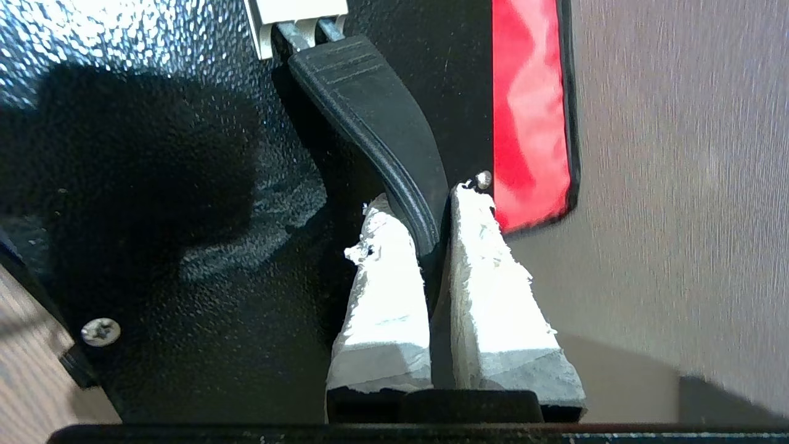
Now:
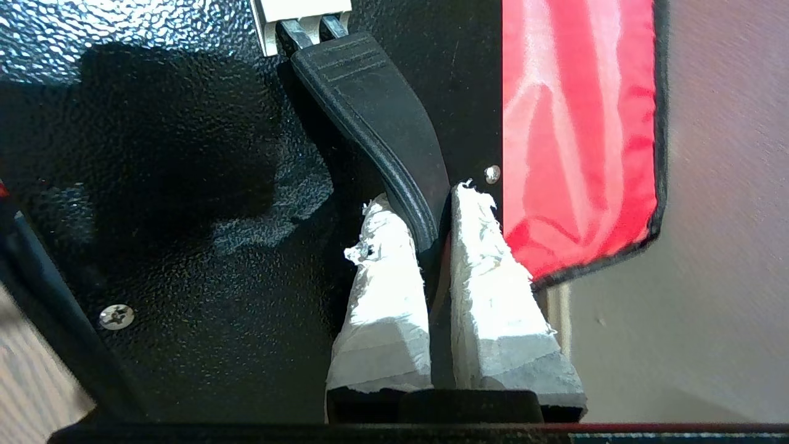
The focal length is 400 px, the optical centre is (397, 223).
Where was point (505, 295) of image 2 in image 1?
on the gripper
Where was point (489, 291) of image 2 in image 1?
on the gripper
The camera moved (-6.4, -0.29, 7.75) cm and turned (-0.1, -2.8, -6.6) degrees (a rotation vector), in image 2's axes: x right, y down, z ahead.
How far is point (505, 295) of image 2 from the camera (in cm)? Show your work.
In image 1: it moves with the camera, so can't triangulate
Depth ≈ 9.1 cm
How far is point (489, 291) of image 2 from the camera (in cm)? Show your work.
In image 1: it moves with the camera, so can't triangulate
Depth ≈ 9.2 cm
